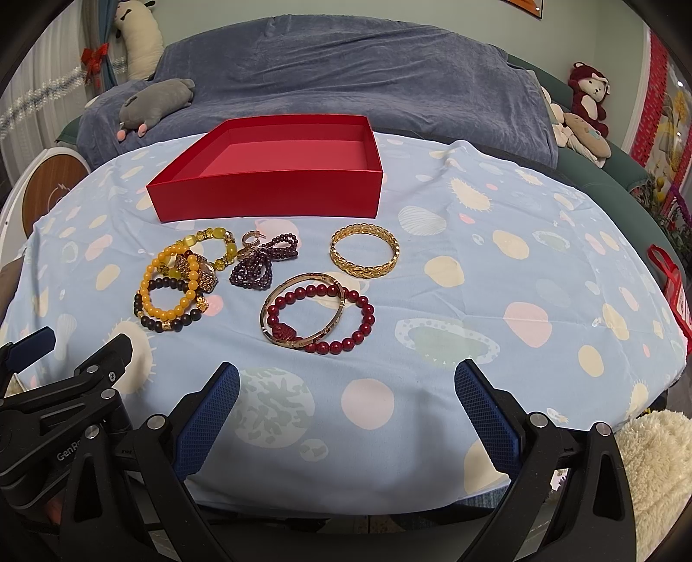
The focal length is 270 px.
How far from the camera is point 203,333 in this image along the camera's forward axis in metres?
0.160

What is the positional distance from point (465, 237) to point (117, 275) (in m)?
0.340

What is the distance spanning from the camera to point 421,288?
195 millimetres

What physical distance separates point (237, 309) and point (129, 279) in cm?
12.5

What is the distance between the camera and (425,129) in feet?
2.713

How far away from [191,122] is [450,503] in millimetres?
1208

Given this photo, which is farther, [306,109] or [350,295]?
[306,109]

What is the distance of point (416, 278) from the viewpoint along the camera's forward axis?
20.1 cm

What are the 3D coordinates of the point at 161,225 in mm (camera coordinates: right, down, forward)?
(-201, -71, 233)

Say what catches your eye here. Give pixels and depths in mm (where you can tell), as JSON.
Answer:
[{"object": "yellow bead bracelet", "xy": [169, 313]}, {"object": "purple bead strand", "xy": [255, 268]}, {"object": "empty red box", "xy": [268, 197], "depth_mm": 228}, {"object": "thin gold bangle", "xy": [262, 314]}, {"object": "red plush monkey", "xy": [588, 100]}, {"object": "red bead bracelet", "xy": [361, 334]}]

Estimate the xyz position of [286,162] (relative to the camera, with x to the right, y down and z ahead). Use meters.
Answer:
(-0.083, -0.177, 0.331)

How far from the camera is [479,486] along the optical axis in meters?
0.105

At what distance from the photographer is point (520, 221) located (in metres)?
0.276

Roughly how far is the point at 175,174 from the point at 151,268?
14.5cm

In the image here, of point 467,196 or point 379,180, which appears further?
point 467,196

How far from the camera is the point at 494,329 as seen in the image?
6.78 inches

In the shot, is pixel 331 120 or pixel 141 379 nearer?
pixel 141 379

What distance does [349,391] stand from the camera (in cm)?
14.2
